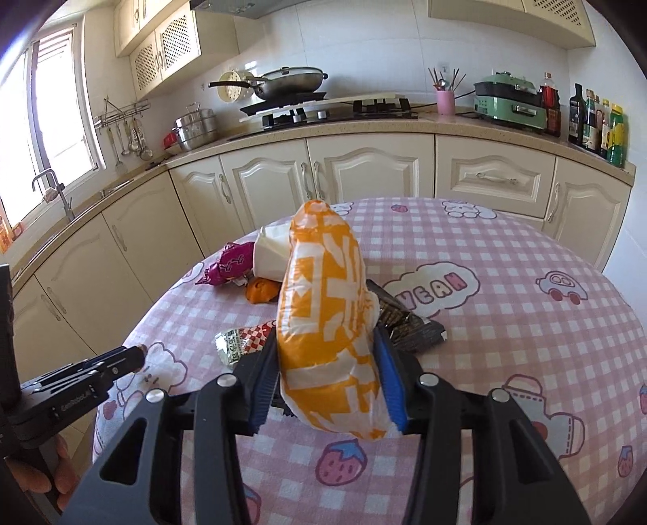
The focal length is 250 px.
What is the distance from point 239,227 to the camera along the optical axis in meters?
1.098

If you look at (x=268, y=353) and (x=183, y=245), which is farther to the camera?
(x=183, y=245)

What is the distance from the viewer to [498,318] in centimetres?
16.1

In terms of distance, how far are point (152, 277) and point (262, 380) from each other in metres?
1.270

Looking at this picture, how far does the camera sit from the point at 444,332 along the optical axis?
0.162 m

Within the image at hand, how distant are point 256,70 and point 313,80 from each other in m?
0.546

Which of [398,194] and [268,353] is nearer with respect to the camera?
[268,353]

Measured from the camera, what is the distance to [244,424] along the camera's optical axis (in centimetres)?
6.3

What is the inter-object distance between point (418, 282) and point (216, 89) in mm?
1732

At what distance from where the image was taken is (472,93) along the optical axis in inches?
29.90

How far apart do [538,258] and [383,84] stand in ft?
3.746

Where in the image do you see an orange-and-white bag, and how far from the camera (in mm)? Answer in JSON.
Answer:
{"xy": [328, 319], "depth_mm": 107}

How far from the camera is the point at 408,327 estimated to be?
156 millimetres

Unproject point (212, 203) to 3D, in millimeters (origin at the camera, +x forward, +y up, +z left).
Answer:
(1059, 318, 533)

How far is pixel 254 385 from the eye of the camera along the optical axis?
77 millimetres

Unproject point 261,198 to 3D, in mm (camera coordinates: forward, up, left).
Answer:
(943, 286, 256)

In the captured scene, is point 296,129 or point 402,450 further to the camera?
point 296,129

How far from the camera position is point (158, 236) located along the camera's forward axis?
1040 millimetres
